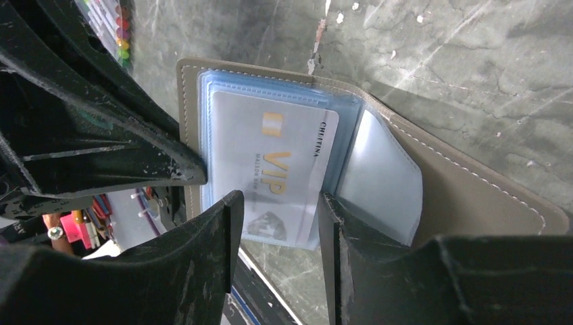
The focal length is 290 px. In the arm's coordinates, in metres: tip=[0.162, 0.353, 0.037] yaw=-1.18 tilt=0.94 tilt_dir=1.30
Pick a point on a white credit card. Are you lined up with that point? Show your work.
White credit card: pixel (271, 141)
Going straight down, the gripper lands at: (280, 197)
Gap right in the image ≈ 0.002 m
Gap up in the image ≈ 0.032 m
Image right, in the arm's axes = (cos(yaw), sin(yaw)) = (cos(-1.18), sin(-1.18)) = (0.381, -0.925)
Image up, in the arm's axes = (-sin(yaw), cos(yaw)) = (0.925, 0.381)
Move = gap right * image right + gap up * image up = 0.002 * (0.381, -0.925) + 0.032 * (0.925, 0.381) = (0.030, 0.010) m
New position = tip + move = (0.162, 0.353) + (0.030, 0.010) = (0.192, 0.363) m
Length of the move = sqrt(0.030^2 + 0.010^2) = 0.032 m
Lined up (within 0.02 m)? 0.032 >= 0.02, so no
